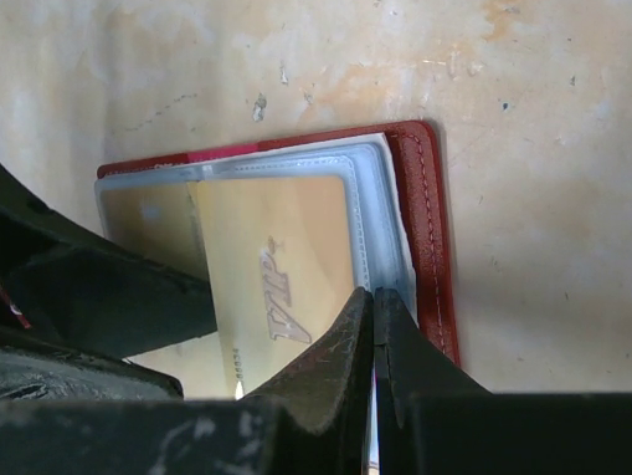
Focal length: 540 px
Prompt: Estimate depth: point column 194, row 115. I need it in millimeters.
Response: 198 millimeters.

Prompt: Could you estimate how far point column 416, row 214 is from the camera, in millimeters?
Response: 141 millimeters.

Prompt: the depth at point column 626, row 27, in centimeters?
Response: 10.2 centimeters.

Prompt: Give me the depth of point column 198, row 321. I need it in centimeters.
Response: 20.3 centimeters.

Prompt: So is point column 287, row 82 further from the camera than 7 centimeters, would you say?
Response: Yes.

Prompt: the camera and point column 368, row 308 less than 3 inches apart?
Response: No.

